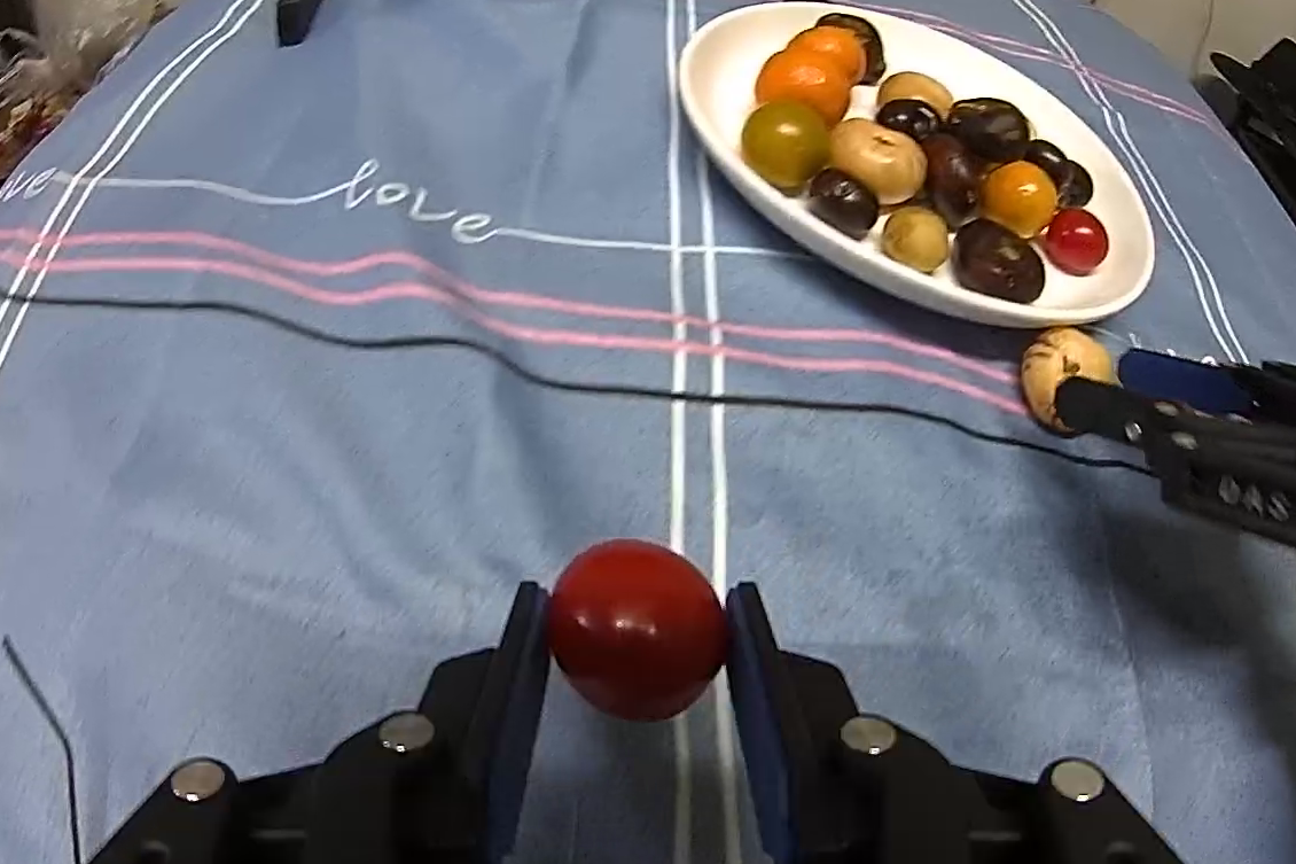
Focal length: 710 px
Scanning the image right to left, which of the pale tan round fruit seen at (1064, 352) or the red cherry tomato seen at (637, 622) would the arm reach last? -> the red cherry tomato
Turned a quarter turn clockwise, would the red cherry tomato seen at (637, 622) sit above the pale tan round fruit seen at (1064, 352) in the picture? -> yes
